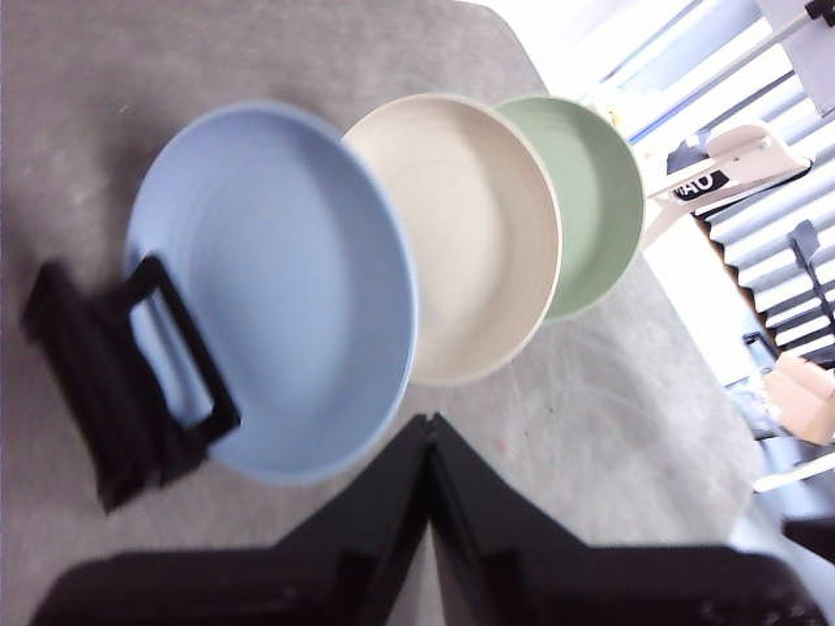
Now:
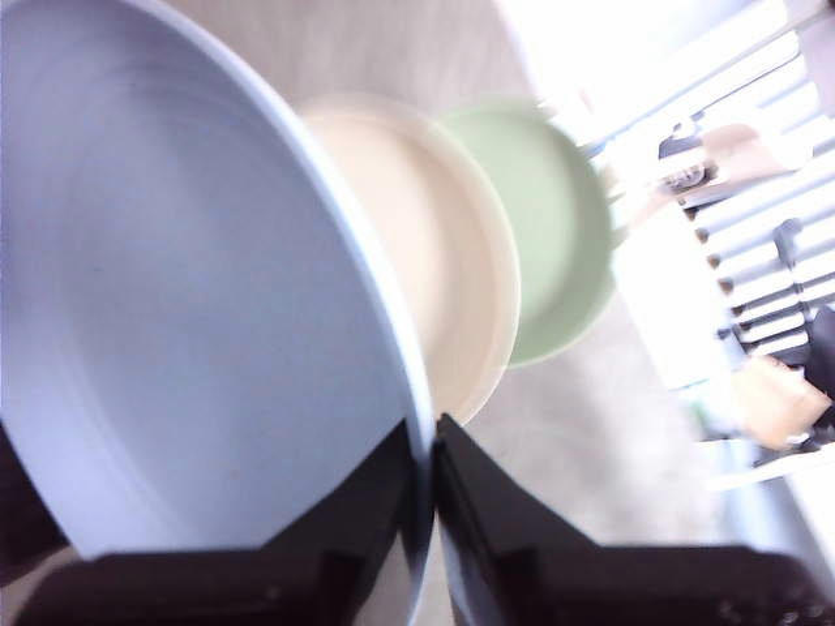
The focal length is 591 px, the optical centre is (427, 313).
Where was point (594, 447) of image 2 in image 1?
[635, 410]
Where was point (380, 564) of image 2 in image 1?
on the gripper
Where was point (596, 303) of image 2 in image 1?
[627, 256]
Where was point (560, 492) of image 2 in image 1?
[608, 446]
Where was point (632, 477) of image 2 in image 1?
[673, 439]
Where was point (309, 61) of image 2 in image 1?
[360, 86]
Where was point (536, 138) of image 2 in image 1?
[564, 123]
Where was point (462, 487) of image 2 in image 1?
on the gripper
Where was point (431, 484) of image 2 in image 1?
on the gripper
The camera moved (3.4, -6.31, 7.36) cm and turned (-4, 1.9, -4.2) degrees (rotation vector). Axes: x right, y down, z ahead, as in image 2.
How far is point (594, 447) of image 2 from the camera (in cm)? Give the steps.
Match in image 1: (635, 410)
Lens distortion: small
Without the rotation = (635, 410) rotated by (4, -1.9, 4.2) degrees = (605, 381)
Disparity in y = 381 - 447 = -66 px
Pixels from centre = 381 - 313 = 68 px
Depth = (focal length * move down - pixels from centre * move ahead) / disparity = (591 * (-6.31) - 68 * 7.36) / (-66) = (-3729.21 - 500.48) / (-66) = -4229.69 / (-66) = 64.1 cm
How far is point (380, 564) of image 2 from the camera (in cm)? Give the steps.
Match in image 1: it moves with the camera, so can't triangulate
Estimated depth: about 8.2 cm
